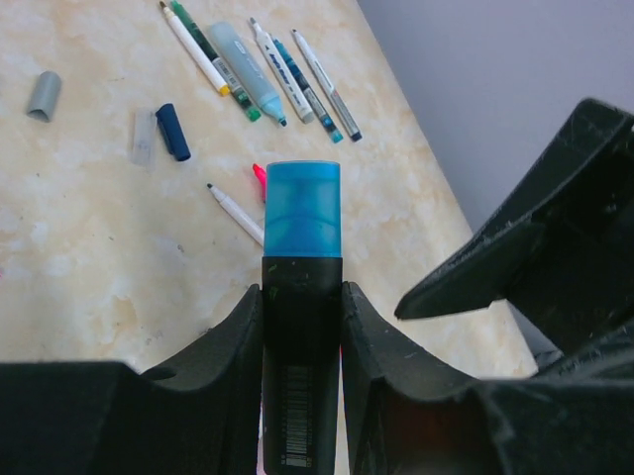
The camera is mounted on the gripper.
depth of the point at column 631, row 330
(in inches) 5.5 inches
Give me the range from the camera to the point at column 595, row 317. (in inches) 7.3 inches
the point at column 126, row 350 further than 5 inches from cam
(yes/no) yes
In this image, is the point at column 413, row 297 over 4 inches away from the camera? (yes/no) yes
